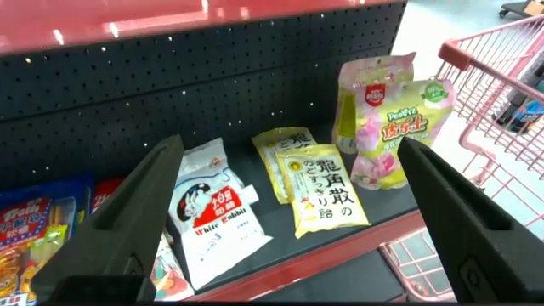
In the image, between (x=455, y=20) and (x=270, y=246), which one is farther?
(x=455, y=20)

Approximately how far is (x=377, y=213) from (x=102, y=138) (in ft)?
1.688

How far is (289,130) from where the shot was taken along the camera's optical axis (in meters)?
0.639

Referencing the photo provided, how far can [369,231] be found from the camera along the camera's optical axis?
49.3 centimetres

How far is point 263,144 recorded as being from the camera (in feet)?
1.987

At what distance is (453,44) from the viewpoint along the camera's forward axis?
0.513 meters

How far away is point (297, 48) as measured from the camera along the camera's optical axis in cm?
53.4

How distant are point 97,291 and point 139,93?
1.561 ft

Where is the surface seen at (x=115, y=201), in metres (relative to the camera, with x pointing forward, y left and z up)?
(0.087, 0.049, -0.014)

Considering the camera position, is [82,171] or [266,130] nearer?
[82,171]

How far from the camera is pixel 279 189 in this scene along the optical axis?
1.738 feet

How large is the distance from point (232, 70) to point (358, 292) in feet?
2.249

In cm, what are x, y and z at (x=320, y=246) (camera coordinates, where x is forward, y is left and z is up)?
(46.4, -8.0, -14.6)

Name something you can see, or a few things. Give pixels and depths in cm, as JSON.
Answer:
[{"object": "snack bags", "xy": [327, 191], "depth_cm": 50.6}]

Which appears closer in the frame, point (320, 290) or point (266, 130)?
point (266, 130)

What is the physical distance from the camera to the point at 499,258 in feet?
0.234

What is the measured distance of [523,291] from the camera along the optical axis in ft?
0.212
